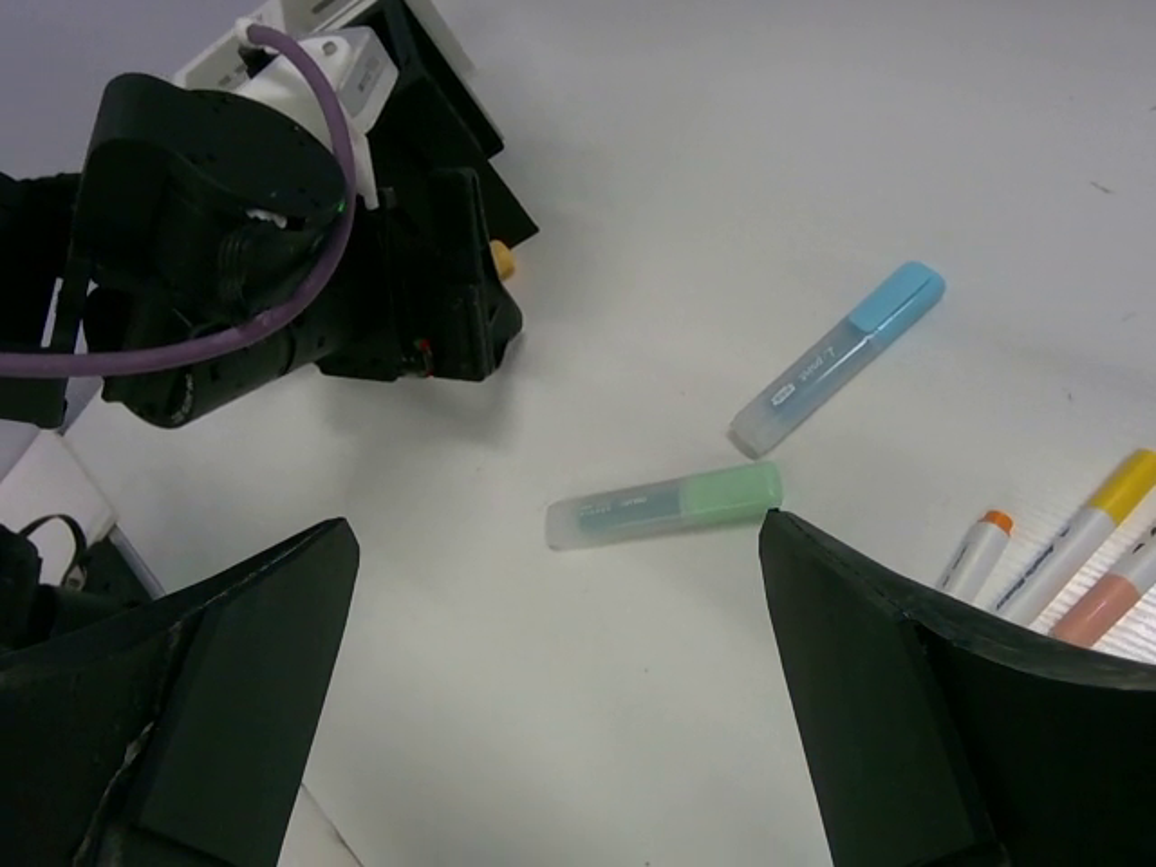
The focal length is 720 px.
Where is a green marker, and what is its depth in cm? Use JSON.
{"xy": [663, 503], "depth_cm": 33.5}
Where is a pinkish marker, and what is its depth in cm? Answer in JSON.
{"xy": [1106, 605], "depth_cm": 24.8}
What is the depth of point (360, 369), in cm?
35.8
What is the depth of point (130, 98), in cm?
20.1
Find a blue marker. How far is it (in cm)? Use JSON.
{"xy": [837, 356], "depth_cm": 32.7}
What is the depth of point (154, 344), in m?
0.237
